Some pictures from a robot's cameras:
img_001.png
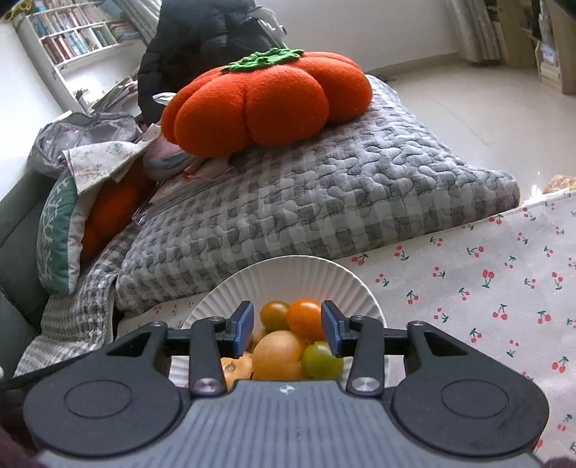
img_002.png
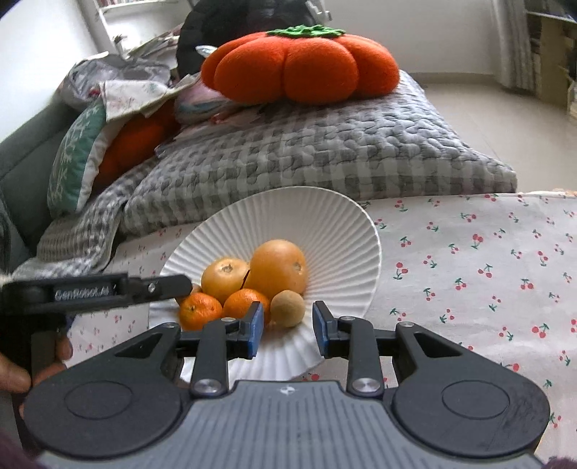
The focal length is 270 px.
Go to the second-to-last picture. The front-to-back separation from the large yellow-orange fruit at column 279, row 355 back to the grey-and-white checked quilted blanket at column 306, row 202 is 10.3 centimetres.
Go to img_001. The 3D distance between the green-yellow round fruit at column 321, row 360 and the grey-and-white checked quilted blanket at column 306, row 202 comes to 16.8 centimetres.
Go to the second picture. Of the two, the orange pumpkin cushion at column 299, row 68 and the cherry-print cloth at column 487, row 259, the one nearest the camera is the cherry-print cloth.
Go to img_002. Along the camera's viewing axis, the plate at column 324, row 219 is 24.8 centimetres out.
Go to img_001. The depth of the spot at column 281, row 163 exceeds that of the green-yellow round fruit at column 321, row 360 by 17.7 centimetres.
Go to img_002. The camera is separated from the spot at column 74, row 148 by 42.0 centimetres.
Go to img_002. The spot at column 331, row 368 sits 18.1 centimetres from the camera.
